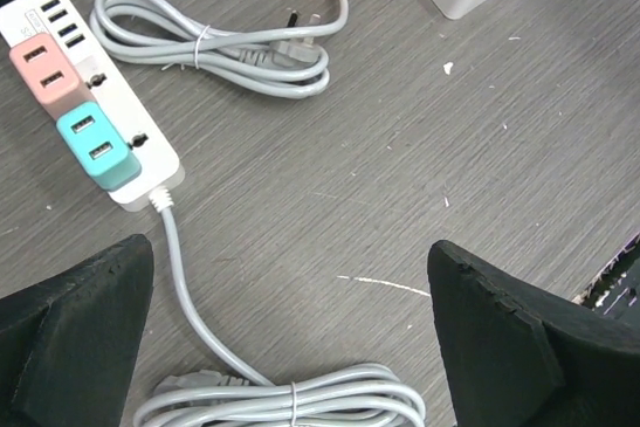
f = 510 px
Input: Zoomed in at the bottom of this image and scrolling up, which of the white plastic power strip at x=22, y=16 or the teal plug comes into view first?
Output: The teal plug.
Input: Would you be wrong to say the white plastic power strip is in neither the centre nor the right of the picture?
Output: No.
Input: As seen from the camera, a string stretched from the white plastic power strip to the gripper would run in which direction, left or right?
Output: Right.
